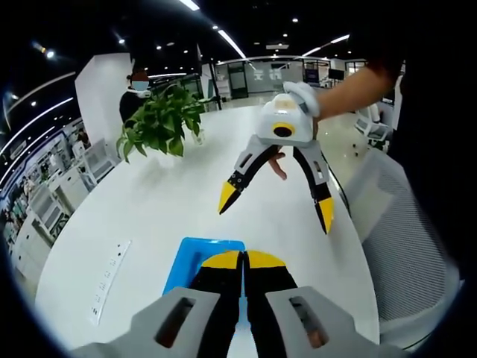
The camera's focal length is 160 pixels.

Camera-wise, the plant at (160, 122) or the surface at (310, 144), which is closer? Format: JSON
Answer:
{"answer": "surface at (310, 144)"}
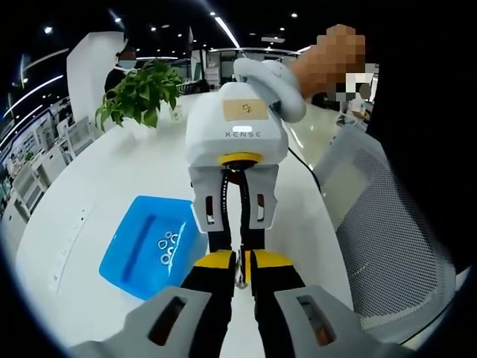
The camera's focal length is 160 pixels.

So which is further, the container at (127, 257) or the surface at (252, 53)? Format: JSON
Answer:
{"answer": "surface at (252, 53)"}
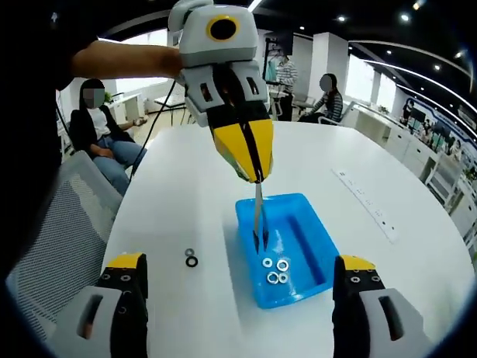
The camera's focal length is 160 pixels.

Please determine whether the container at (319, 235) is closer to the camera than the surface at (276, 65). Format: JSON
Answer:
{"answer": true}
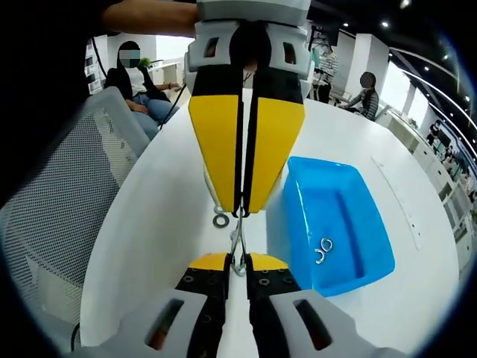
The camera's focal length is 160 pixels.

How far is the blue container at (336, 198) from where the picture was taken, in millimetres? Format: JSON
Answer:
{"answer_mm": 219}
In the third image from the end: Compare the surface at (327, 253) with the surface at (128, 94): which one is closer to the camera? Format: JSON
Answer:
{"answer": "surface at (327, 253)"}
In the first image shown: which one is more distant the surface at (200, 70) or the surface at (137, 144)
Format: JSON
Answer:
{"answer": "surface at (200, 70)"}
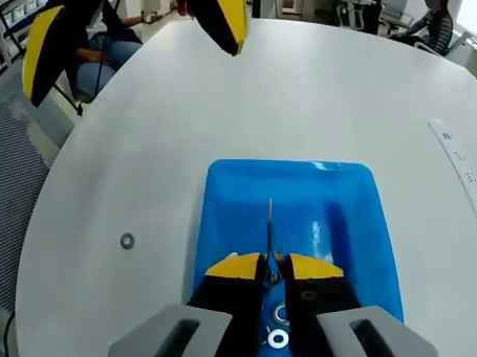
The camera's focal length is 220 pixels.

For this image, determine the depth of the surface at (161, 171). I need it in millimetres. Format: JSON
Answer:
{"answer_mm": 224}
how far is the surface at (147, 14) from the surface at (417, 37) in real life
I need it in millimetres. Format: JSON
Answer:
{"answer_mm": 2216}
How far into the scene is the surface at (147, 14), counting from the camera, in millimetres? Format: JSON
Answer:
{"answer_mm": 1055}
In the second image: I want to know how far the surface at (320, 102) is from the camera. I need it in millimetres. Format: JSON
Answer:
{"answer_mm": 4178}
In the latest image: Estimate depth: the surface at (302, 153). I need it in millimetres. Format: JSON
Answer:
{"answer_mm": 229}
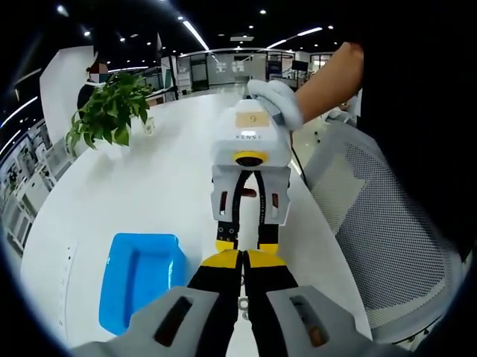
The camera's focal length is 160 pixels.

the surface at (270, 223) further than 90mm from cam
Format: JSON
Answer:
{"answer": true}
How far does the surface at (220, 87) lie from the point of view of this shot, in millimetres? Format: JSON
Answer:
{"answer_mm": 5164}
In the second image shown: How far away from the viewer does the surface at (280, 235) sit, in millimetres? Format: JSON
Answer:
{"answer_mm": 250}
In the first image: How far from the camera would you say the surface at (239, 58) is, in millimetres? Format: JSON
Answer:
{"answer_mm": 4698}
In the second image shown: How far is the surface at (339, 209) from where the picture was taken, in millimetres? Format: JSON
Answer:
{"answer_mm": 287}
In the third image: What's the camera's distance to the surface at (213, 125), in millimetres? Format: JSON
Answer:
{"answer_mm": 122}
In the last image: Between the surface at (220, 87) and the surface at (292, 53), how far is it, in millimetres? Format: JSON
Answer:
{"answer_mm": 3206}
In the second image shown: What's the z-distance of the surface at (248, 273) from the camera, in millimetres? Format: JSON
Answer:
{"answer_mm": 143}
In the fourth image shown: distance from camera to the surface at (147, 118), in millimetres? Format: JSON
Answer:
{"answer_mm": 900}
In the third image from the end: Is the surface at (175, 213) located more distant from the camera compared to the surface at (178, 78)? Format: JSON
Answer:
{"answer": false}
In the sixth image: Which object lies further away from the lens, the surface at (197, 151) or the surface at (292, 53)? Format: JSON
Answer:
{"answer": "surface at (292, 53)"}
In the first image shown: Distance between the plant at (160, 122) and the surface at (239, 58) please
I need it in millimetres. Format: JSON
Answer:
{"answer_mm": 6105}
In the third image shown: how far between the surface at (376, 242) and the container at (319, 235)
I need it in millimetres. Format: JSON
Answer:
{"answer_mm": 171}
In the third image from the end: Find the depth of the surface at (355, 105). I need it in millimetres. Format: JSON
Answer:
{"answer_mm": 1563}
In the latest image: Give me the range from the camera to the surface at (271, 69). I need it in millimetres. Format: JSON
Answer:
{"answer_mm": 4850}
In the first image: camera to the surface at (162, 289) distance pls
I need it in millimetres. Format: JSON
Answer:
{"answer_mm": 232}
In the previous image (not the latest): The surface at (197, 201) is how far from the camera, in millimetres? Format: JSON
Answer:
{"answer_mm": 202}
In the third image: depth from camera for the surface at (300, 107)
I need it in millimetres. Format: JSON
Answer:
{"answer_mm": 3245}
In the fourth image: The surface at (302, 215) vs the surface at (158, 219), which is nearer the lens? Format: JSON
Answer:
{"answer": "surface at (302, 215)"}
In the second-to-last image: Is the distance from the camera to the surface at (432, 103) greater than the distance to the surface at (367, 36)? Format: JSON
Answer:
{"answer": false}
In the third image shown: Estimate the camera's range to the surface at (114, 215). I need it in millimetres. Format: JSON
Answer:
{"answer_mm": 303}
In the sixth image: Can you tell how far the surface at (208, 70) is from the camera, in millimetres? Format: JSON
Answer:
{"answer_mm": 4731}
